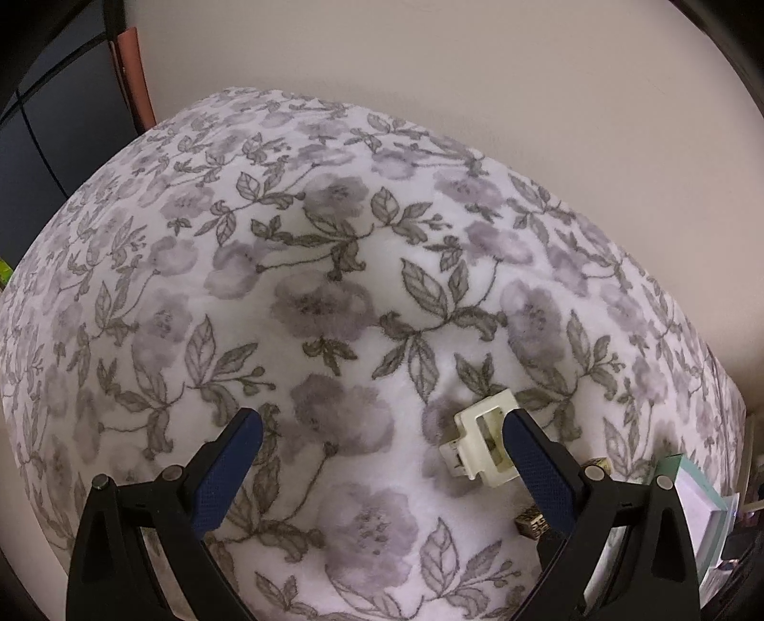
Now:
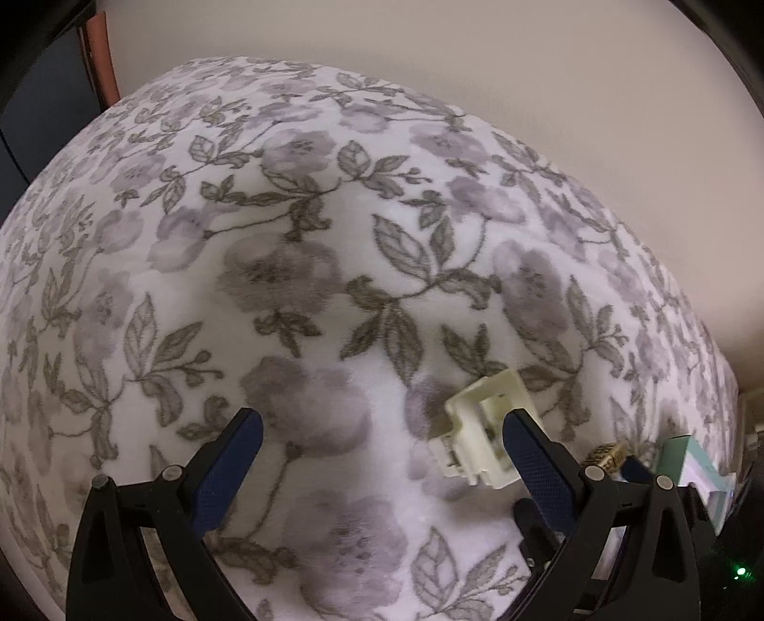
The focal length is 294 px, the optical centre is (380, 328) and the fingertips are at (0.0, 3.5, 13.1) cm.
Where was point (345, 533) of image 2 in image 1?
[367, 518]
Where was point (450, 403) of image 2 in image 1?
[458, 416]
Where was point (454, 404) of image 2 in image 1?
[462, 417]
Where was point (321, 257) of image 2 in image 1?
[357, 294]
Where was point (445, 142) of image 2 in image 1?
[464, 187]
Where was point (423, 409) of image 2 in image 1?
[437, 421]
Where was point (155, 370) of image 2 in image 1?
[214, 380]
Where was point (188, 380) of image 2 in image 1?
[245, 390]
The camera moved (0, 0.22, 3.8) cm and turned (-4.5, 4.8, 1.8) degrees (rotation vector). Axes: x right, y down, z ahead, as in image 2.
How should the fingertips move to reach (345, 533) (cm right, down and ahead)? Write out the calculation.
Match in image 1: (367, 518)
Lens distortion: significant, but it mostly cancels in the depth
With the camera's turn undone = (367, 518) rotated by (4.5, -4.8, -1.8) degrees = (349, 488)
Parallax in y = 488 - 533 = -45 px
Pixels from centre = 488 - 328 = 160 px
Depth = (focal length * move down - pixels from centre * move ahead) / parallax = (294 * 0.22 - 160 * 3.8) / (-45) = (64.68 - 608) / (-45) = -543.32 / (-45) = 12.1 cm
Right of the camera: about -1.8 cm
Down from the camera: about 10.3 cm
From the fingertips = (right, down, depth) - fingertips = (-1.8, 10.3, 12.1) - (0.0, 3.5, 13.1) = (-1.8, 6.8, -1.0) cm
Between the fingers? no
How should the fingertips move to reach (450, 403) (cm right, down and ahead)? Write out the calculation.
Match in image 1: (458, 416)
Lens distortion: too large to triangulate
Depth: about 13.2 cm
Right of the camera: about 3.3 cm
Down from the camera: about 3.5 cm
From the fingertips = (right, down, depth) - fingertips = (3.3, 3.5, 13.2) - (0.0, 3.5, 13.1) = (3.3, 0.0, 0.1) cm
Between the fingers? maybe
